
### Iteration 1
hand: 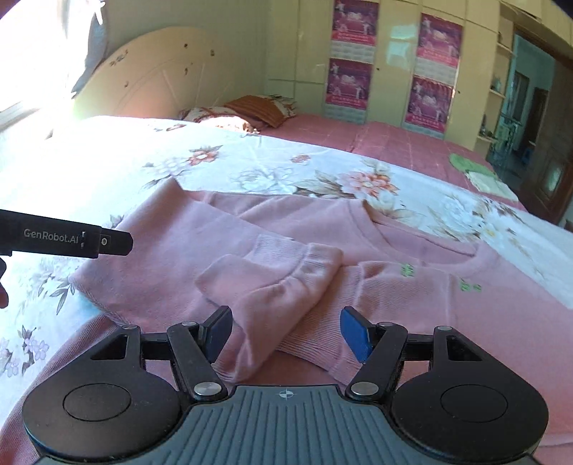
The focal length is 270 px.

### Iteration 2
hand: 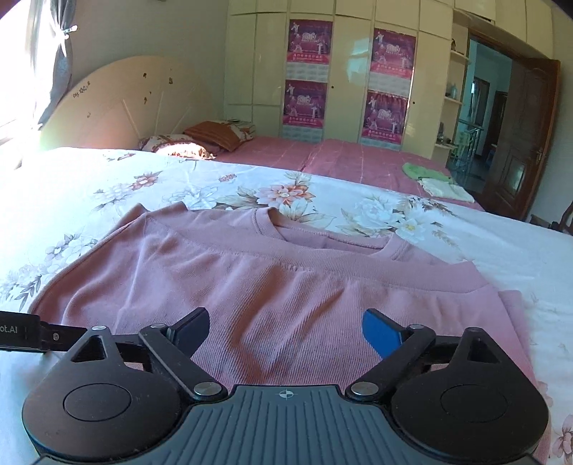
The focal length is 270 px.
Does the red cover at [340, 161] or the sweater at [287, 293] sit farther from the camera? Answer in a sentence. When the red cover at [340, 161] and the sweater at [287, 293] are compared by camera distance, the farther is the red cover.
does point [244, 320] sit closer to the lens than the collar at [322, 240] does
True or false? true
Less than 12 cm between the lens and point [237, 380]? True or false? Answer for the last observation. false
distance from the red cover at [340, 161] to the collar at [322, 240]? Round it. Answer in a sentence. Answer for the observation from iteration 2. The actual distance between the red cover at [340, 161] and the collar at [322, 240] is close to 119 cm.
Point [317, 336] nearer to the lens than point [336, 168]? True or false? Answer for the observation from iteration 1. true
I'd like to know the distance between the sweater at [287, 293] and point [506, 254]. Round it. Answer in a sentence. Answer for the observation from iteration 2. The direct distance between the sweater at [287, 293] and point [506, 254] works out to 37 cm.
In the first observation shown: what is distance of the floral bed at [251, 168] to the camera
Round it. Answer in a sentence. Relative to the camera, the floral bed at [251, 168] sits at a depth of 41 cm.
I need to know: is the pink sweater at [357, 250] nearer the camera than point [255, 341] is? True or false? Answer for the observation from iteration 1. false
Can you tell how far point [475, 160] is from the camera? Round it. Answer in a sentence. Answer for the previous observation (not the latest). The camera's distance to point [475, 160] comes out to 139 cm.
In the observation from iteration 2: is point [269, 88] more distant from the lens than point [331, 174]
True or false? true
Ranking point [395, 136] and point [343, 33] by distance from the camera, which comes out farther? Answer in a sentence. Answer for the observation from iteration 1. Between point [395, 136] and point [343, 33], the object deeper in the scene is point [343, 33].
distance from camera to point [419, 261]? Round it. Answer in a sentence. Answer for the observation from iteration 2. The z-distance from the camera to point [419, 261] is 30 cm.
